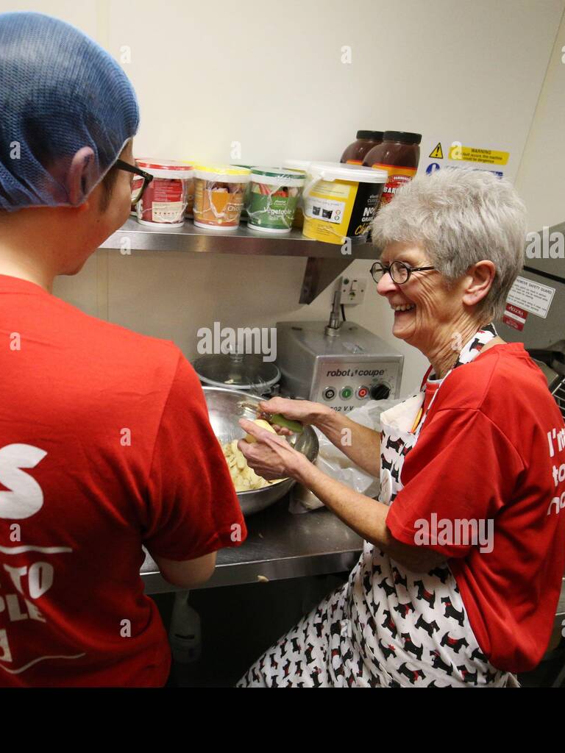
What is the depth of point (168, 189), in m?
1.259
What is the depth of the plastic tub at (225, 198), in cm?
130.0
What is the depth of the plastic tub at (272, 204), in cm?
133.8
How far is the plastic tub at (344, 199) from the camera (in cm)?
129.3
